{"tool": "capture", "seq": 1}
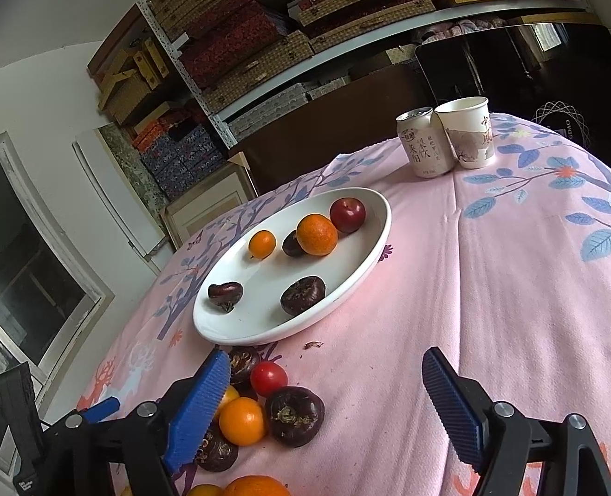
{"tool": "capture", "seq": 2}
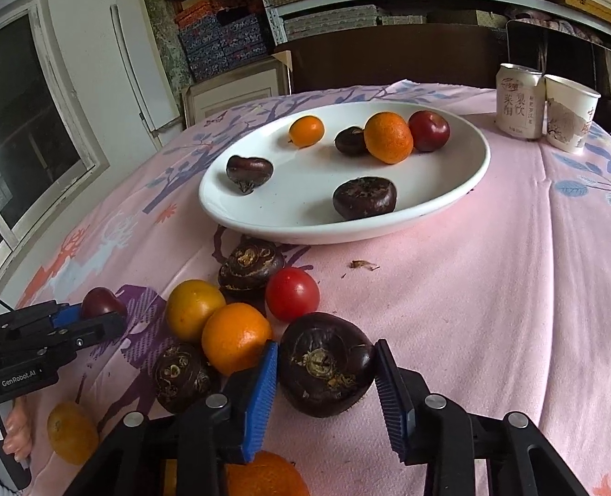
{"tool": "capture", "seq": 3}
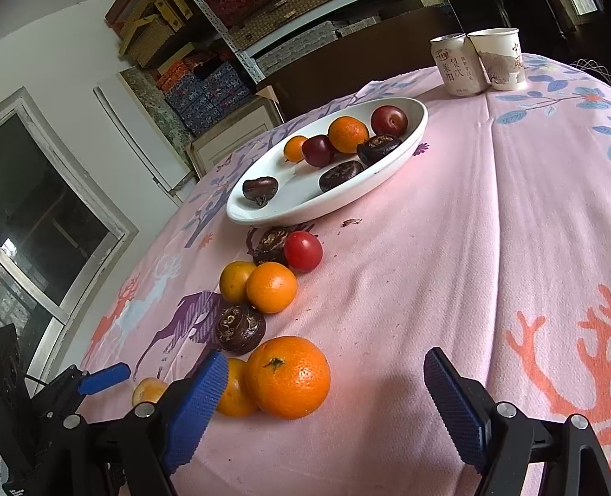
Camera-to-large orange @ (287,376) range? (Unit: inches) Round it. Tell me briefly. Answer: About 5 inches.
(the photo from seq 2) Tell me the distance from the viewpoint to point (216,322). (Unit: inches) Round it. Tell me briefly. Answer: 5 inches.
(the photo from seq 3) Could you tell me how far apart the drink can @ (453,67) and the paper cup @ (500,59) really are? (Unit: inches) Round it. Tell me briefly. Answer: About 3 inches.
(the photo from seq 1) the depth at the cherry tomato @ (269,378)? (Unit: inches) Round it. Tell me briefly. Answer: About 8 inches from the camera.
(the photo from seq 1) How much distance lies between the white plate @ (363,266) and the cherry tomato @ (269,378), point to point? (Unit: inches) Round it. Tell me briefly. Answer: Roughly 4 inches.
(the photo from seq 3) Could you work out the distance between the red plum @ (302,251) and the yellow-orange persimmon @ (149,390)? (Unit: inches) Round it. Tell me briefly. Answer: Looks like 6 inches.
